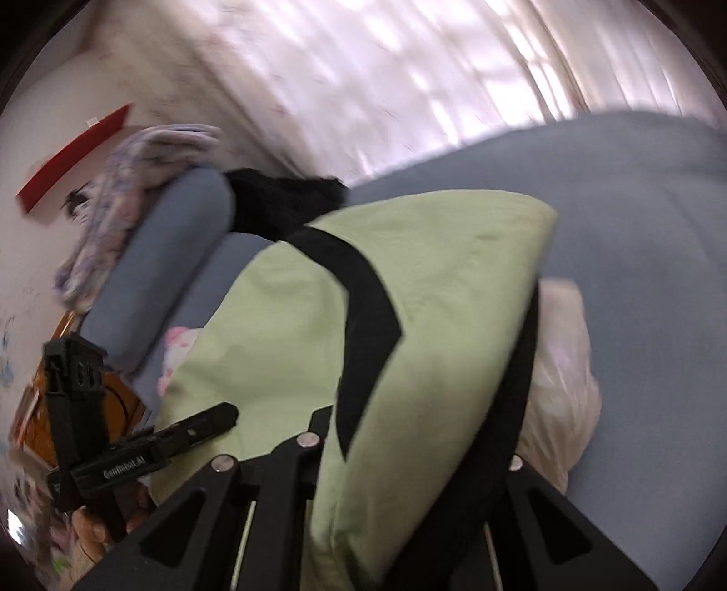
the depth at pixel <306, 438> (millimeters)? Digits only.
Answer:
82
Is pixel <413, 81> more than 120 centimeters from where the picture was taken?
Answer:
No.
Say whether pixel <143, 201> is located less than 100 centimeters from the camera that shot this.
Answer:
Yes.
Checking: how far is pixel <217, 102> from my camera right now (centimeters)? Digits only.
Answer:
77.1
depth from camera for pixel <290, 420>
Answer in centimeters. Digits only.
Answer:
16.4
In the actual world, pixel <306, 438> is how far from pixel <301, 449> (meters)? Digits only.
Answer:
0.005
